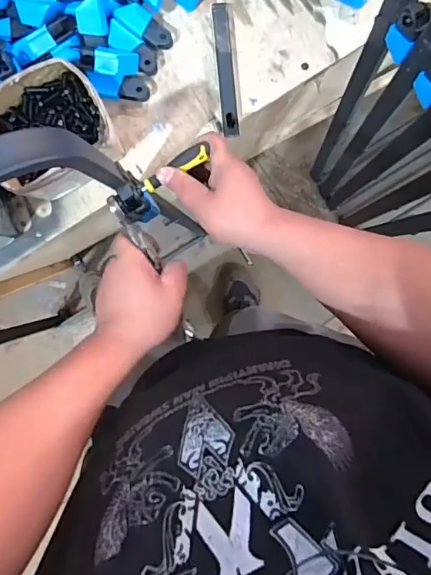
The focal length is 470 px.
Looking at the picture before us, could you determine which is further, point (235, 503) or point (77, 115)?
point (77, 115)

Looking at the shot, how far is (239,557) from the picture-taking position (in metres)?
0.284

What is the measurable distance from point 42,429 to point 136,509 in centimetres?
12.9

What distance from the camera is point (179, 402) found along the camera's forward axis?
380mm

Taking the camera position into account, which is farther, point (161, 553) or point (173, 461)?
point (173, 461)

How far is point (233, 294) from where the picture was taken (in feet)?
4.510

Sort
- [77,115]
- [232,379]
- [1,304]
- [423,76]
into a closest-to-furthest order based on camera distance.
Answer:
[232,379] < [423,76] < [77,115] < [1,304]

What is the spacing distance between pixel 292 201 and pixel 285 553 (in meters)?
1.223

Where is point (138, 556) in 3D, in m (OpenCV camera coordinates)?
(-0.044, 0.144, 0.304)

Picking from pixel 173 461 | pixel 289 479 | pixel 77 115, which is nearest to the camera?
pixel 289 479

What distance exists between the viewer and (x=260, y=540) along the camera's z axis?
0.937ft

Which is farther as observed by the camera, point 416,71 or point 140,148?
point 140,148

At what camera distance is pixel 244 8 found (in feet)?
1.931

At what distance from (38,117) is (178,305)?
1.071 ft

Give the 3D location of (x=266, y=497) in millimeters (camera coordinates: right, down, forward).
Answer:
(28, 111, 298)

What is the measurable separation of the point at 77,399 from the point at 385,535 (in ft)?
0.894

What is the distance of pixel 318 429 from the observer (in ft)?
1.043

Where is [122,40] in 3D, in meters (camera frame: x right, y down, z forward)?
(-0.124, -0.330, 0.569)

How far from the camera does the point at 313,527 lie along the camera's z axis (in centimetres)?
27.1

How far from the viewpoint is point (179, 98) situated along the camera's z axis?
604 mm

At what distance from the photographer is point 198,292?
1418mm

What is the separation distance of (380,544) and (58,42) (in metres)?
0.603

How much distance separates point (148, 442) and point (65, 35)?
19.91 inches
